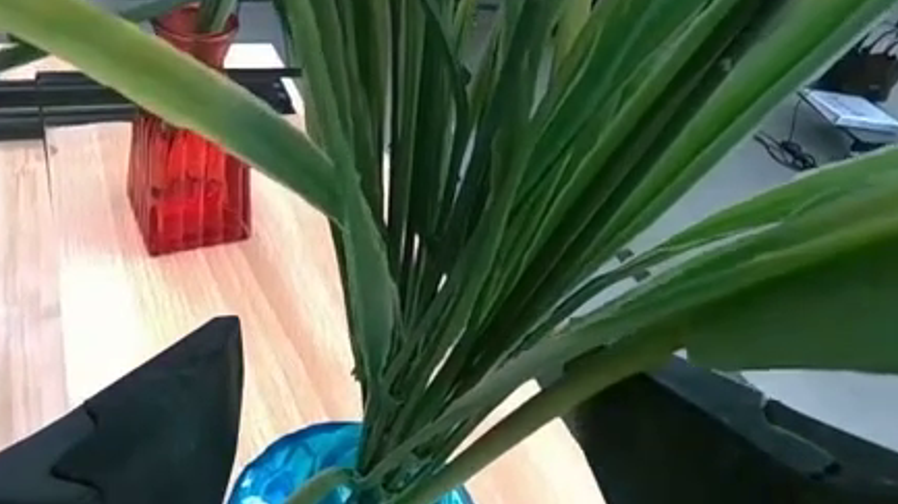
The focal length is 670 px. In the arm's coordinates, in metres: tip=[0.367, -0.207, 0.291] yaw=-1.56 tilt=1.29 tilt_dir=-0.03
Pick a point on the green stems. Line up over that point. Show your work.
Green stems: pixel (463, 206)
Where the gripper would land: (415, 340)
Offset right in the image ≈ 0.001 m
Offset up in the image ≈ -0.001 m
Image right, in the arm's axes = (cos(yaw), sin(yaw)) = (cos(-1.56), sin(-1.56)) = (0.011, -1.000)
Image up, in the arm's axes = (-sin(yaw), cos(yaw)) = (1.000, 0.011)
Move = offset right * image right + offset up * image up = 0.001 * (0.011, -1.000) + (-0.001) * (1.000, 0.011) = (-0.001, -0.001) m
New position = tip + move = (0.367, -0.207) + (-0.001, -0.001) = (0.366, -0.208) m
Distance to move = sqrt((-0.001)^2 + (-0.001)^2) = 0.001 m
Lined up to begin with (within 0.02 m)? 0.001 < 0.02, so yes
